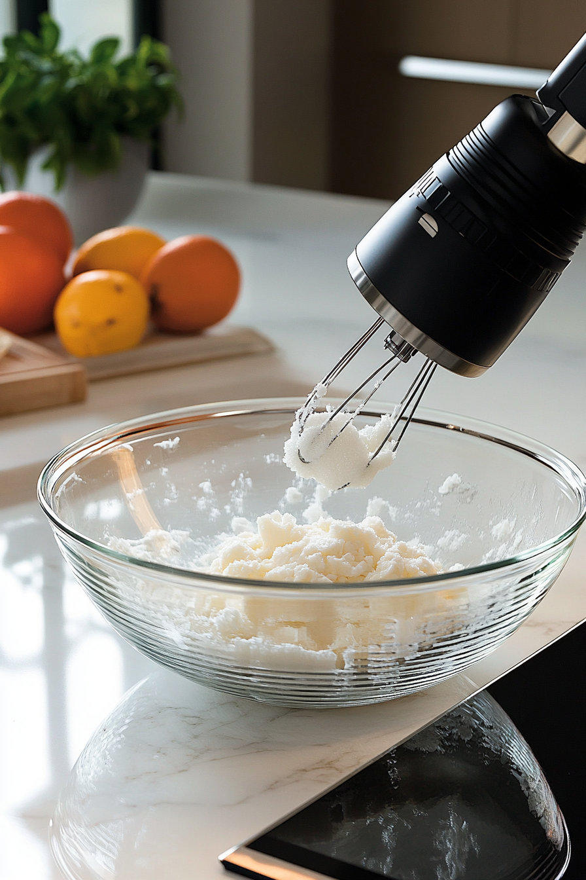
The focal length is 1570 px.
Tell me how far it is between the orange fruit at (x=191, y=283) and the metal beater wire at (x=338, y=370).

~21.4 inches

Before I do anything, I need to know how wide the orange fruit at (x=191, y=283) is.

~3.2 inches

Of the two, the butter clump on beater at (x=338, y=450) and the yellow lemon at (x=101, y=313), which one is farther back?

the yellow lemon

Which one's nearer, the metal beater wire at (x=338, y=370) or the orange fruit at (x=191, y=283)?

the metal beater wire

open gripper how much for the yellow lemon at (x=101, y=313)?

~2.8 inches

